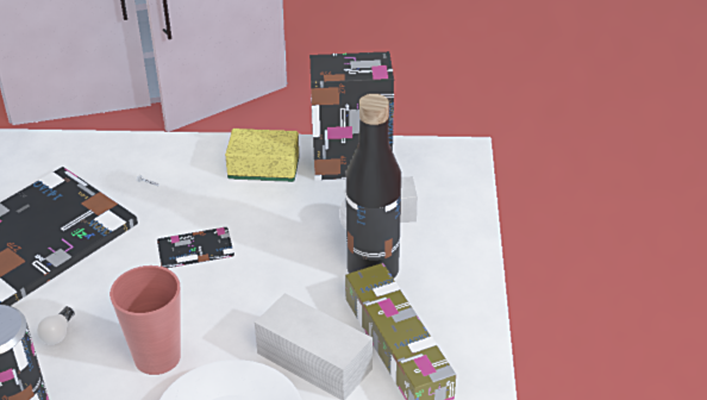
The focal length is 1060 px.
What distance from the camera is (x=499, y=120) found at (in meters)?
2.78

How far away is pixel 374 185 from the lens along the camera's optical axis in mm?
1105

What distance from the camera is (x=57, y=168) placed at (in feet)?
4.48

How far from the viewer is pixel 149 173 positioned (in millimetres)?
1355

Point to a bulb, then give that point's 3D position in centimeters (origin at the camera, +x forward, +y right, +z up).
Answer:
(55,326), at (111.4, -31.5, -13.4)

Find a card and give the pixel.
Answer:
[195, 248]

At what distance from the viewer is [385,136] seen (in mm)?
1085

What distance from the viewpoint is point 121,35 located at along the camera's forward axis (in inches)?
105.95

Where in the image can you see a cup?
(155, 327)

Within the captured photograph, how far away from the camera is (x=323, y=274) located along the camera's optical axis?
121.1cm

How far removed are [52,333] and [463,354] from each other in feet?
1.42

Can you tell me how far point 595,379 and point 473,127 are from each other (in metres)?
0.86

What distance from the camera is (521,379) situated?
2.12 metres

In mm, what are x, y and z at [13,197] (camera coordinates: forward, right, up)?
(1301, -421, 4)

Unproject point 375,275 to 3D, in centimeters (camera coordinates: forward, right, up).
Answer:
(115.2, 2.4, -8.2)
